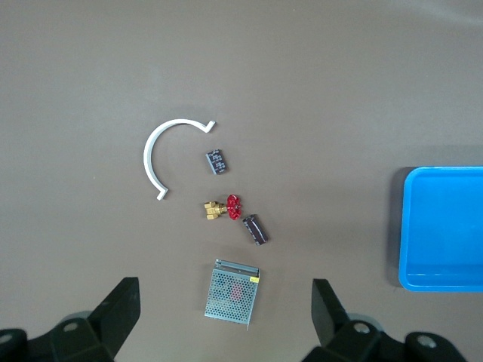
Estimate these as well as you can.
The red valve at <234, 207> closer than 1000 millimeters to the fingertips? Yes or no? Yes
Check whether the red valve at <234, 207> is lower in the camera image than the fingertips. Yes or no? No
